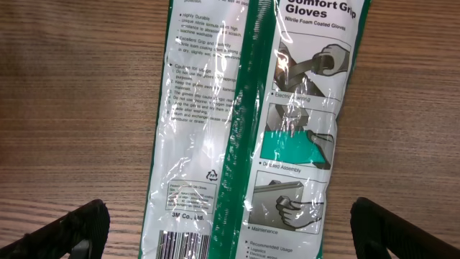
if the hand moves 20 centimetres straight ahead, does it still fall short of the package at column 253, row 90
No.

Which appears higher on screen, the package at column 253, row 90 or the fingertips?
The package at column 253, row 90.

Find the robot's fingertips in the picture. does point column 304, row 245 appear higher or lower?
Lower.

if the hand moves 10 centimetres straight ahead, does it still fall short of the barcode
No.

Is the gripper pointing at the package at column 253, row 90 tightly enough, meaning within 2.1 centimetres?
No.

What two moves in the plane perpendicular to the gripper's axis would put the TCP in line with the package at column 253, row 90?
Right 1.6 centimetres, up 2.7 centimetres.

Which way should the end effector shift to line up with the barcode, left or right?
Left.

